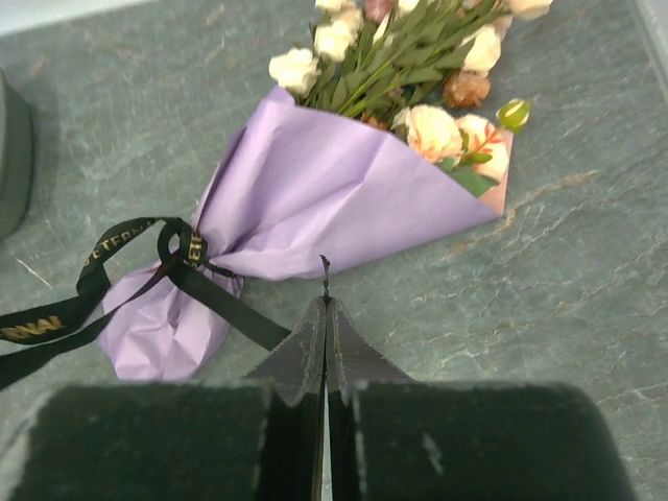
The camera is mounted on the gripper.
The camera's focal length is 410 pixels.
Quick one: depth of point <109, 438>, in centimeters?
Point <109, 438> sits about 3.1 centimeters away.
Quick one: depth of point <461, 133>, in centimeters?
Point <461, 133> sits about 38.4 centimeters away.
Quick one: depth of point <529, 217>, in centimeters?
Point <529, 217> sits about 40.6 centimeters away.
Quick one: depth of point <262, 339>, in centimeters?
Point <262, 339> sits about 36.9 centimeters away.
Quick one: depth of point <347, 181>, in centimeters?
Point <347, 181> sits about 33.4 centimeters away.
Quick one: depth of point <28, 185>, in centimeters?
Point <28, 185> sits about 51.4 centimeters away.
